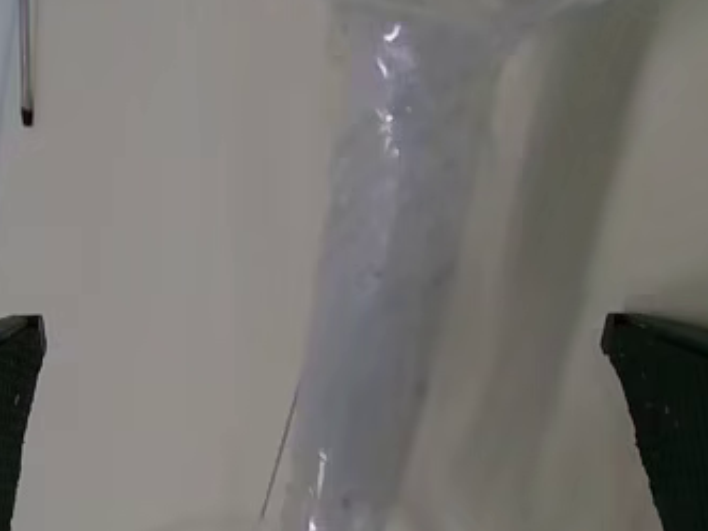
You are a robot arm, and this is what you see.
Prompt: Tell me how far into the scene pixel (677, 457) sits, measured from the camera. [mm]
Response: 92 millimetres

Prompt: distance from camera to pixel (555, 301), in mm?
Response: 114 millimetres

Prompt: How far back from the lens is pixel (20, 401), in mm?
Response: 86 millimetres

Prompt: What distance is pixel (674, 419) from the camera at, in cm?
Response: 9.3 centimetres

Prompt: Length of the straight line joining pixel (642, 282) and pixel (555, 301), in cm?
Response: 1.1 centimetres

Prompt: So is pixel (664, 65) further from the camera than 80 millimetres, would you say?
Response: Yes

